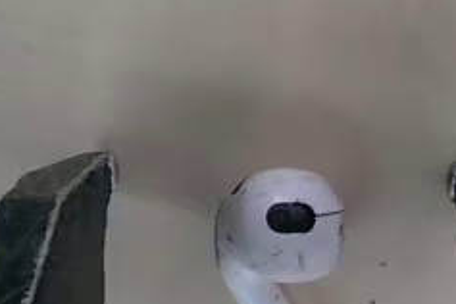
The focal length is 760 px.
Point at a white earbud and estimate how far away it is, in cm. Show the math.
Pixel: (281, 218)
Edges: (222, 273), (329, 273)
Size in pixels = 329 - 222 = 107 px
Physical size ≈ 1.4 cm
Distance from the camera = focal length × physical size / size in pixels = 760 × 1.4 / 107 = 9.9 cm
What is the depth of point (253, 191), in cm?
10.0
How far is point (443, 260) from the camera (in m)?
0.104
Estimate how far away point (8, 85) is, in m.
0.099
